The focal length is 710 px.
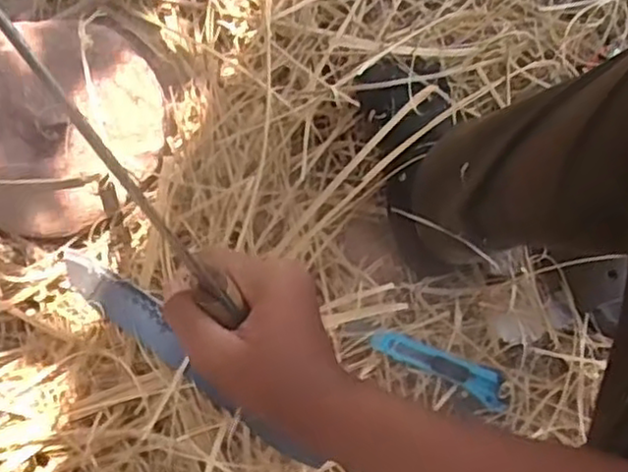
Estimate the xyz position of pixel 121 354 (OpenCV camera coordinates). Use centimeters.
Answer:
(-17.8, 11.0, 66.0)

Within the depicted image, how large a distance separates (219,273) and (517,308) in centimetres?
38.4

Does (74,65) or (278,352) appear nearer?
(278,352)

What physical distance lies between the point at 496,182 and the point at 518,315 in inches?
8.52

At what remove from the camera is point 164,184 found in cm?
65.7

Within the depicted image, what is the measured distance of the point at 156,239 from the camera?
663 millimetres

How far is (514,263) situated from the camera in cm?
67.7

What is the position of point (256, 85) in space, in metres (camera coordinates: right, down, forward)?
(-0.059, -0.155, 0.729)

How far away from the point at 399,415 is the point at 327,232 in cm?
36.7

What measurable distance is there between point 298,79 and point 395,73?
4.07 inches

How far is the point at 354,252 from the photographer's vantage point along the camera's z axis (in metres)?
0.741

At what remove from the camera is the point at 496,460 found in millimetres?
348

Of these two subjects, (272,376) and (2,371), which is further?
(2,371)

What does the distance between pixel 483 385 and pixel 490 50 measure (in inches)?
13.28

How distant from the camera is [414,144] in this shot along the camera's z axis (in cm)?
67.2

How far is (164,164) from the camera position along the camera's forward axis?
65.8 cm

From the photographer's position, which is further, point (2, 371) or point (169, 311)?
point (2, 371)

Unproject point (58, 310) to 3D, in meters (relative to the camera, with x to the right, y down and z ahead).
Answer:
(-0.247, 0.072, 0.691)

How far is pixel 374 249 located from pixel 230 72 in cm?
24.2

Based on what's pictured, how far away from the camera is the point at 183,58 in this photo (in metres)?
0.727

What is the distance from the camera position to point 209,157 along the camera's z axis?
711 millimetres
